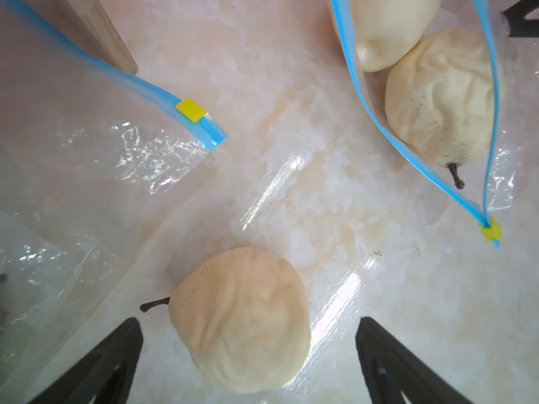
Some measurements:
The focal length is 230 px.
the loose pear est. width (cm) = 7
